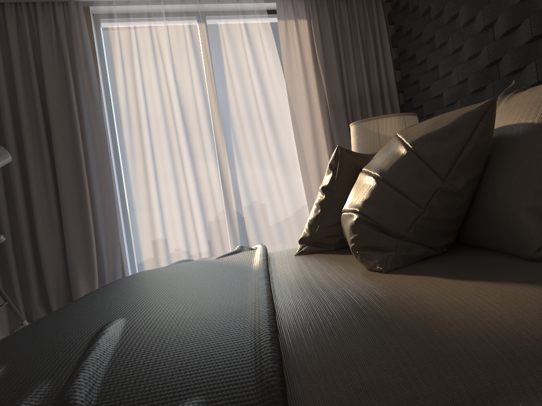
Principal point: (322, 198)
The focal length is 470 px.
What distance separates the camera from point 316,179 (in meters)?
3.97

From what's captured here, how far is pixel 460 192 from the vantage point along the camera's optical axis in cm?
121

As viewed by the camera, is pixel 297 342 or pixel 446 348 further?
pixel 297 342

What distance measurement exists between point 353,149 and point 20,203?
92.5 inches

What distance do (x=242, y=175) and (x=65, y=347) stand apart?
3.03 metres

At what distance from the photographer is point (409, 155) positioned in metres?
1.24

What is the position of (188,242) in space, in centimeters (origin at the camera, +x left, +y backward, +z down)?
(105, -365, 35)

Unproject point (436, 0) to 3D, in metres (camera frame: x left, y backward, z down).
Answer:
(-0.75, -3.03, -1.29)

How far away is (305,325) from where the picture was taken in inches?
32.4

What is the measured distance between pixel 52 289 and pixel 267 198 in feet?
5.51

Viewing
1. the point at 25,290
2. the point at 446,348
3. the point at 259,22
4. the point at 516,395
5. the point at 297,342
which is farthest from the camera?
the point at 259,22

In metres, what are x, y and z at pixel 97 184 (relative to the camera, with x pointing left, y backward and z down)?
(1.66, -3.42, -0.10)

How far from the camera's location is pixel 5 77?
330cm

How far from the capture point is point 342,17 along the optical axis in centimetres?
409

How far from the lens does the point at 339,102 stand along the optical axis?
157 inches

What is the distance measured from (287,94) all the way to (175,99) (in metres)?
0.91

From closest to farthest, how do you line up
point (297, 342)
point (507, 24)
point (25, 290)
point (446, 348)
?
point (446, 348) < point (297, 342) < point (507, 24) < point (25, 290)

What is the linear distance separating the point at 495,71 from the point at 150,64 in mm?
2565

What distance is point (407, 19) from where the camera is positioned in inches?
142

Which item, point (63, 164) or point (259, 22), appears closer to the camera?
point (63, 164)

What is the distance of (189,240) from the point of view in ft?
11.9

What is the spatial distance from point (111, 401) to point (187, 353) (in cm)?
13

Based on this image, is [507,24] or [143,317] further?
[507,24]
